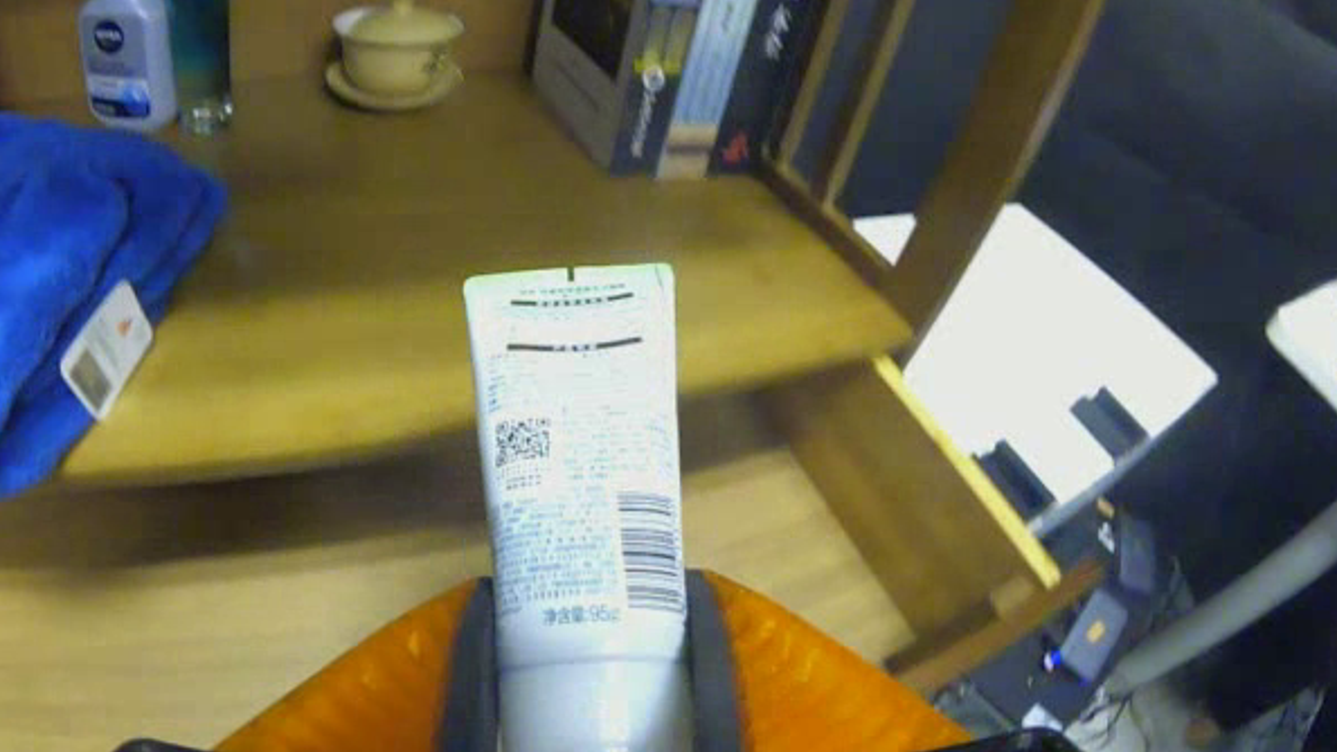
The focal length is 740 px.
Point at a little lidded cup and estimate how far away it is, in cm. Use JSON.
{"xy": [397, 48], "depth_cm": 43.8}
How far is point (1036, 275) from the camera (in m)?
0.77
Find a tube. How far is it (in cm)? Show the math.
Position in the image: (577, 471)
Endpoints: (491, 544), (682, 527)
Span in the image = √((682 − 491)² + (544 − 527)²) = 192 px
Physical span ≈ 3.5 cm
Distance = focal length × physical span ÷ span in the image = 740 × 3.5 ÷ 192 = 13.5 cm
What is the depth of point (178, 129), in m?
0.43
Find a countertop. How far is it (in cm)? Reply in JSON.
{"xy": [395, 269], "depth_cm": 34.8}
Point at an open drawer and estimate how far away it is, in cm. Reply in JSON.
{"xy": [192, 595], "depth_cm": 31.7}
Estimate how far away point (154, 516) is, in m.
0.34
